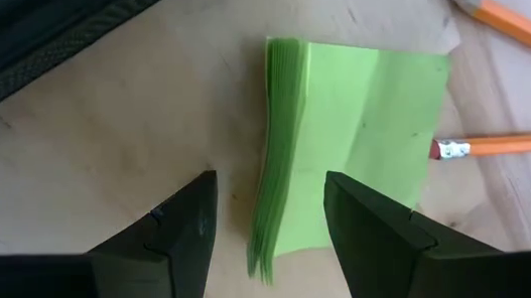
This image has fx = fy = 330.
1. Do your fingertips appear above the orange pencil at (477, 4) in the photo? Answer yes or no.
no
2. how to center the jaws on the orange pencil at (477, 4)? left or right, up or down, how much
right 0.072 metres, up 0.057 metres
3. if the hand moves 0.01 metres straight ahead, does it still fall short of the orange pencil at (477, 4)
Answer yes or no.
yes
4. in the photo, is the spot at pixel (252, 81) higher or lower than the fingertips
higher
